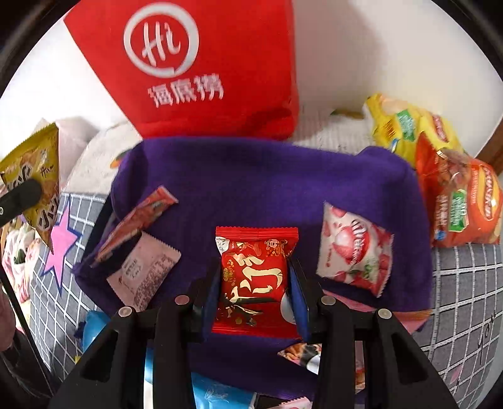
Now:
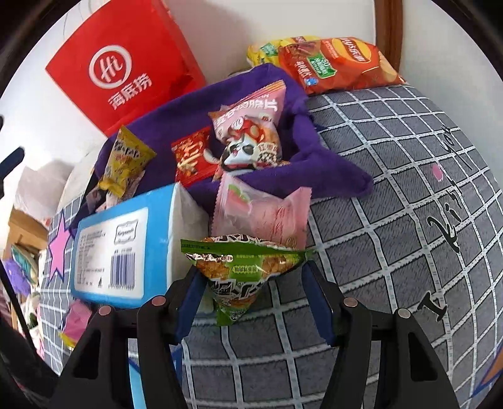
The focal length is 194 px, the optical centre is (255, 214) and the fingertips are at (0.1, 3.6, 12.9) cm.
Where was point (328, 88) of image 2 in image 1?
[447, 246]
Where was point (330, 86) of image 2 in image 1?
[450, 244]
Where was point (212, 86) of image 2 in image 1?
[318, 153]
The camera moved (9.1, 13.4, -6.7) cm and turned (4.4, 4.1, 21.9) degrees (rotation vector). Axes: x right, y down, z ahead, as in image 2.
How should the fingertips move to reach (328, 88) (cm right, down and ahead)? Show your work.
In image 1: (447, 246)
Lens distortion: too large to triangulate
Estimated depth ≈ 20.3 cm
Right of the camera ≈ 9.7 cm
Down from the camera ≈ -16.5 cm
Offset = (right, down, depth) - fingertips = (9.7, -16.5, 20.3) - (0.1, 3.6, 12.9) = (9.6, -20.1, 7.4) cm
Between the fingers? no
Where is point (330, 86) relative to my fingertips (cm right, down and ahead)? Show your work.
In image 1: (450, 244)
Lens distortion: too large to triangulate
Estimated depth ≈ 20.2 cm
Right of the camera ≈ 10.0 cm
Down from the camera ≈ -16.9 cm
Offset = (right, down, depth) - fingertips = (10.0, -16.9, 20.2) - (0.1, 3.6, 12.9) = (9.9, -20.5, 7.3) cm
Between the fingers? no
